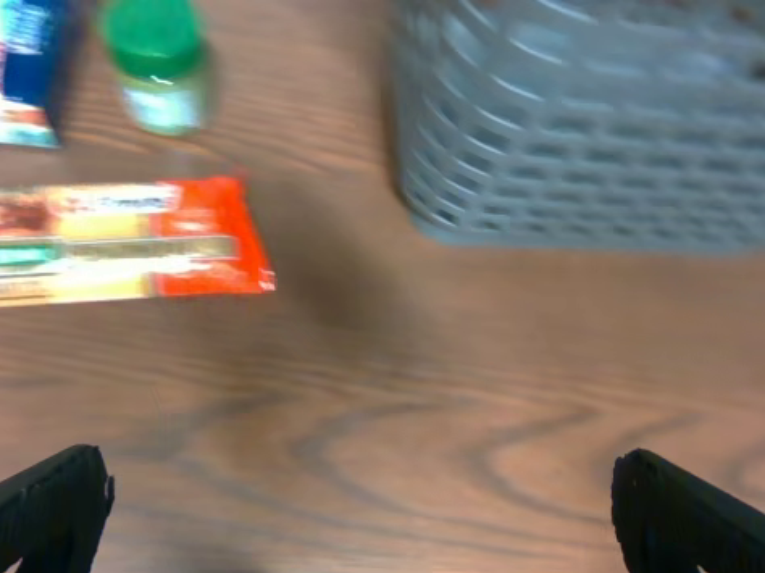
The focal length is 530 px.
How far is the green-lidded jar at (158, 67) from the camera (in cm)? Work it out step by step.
Real size ~ 6.1 cm
Edges: (117, 67), (209, 67)
Size in pixels = 209 - 117 = 92 px
Depth = focal length * real size / size in pixels = 530 * 6.1 / 92 = 35.1 cm
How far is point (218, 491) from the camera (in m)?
0.316
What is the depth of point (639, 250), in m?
0.439
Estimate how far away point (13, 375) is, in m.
0.324
